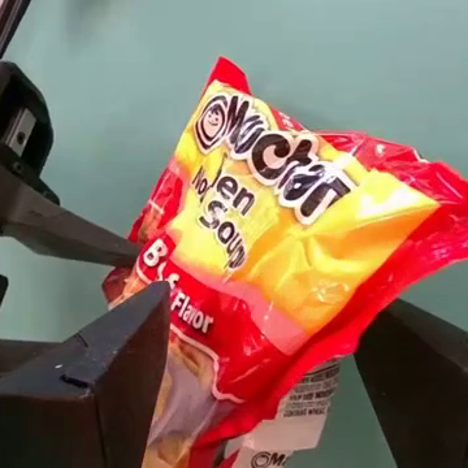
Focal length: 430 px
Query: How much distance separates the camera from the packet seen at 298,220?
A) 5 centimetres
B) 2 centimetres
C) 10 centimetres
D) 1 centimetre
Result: C
